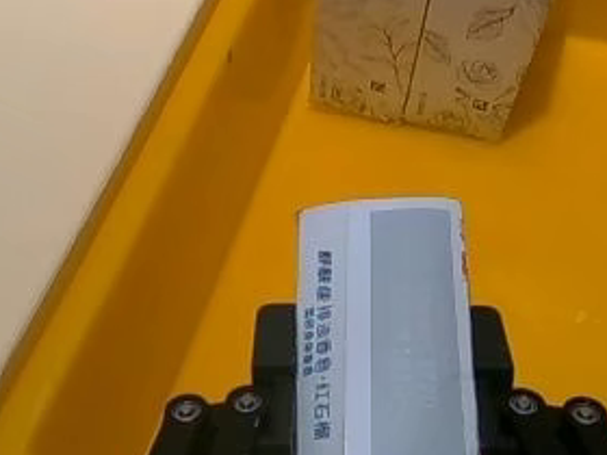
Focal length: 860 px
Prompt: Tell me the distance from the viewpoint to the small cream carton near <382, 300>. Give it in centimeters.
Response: 15.7

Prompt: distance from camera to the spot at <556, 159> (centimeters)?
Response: 29.9

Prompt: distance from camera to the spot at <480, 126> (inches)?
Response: 11.6

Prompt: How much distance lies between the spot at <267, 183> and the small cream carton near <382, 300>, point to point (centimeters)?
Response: 15.1

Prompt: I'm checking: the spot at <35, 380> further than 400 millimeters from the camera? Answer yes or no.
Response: no

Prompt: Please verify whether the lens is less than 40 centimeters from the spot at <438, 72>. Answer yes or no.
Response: yes

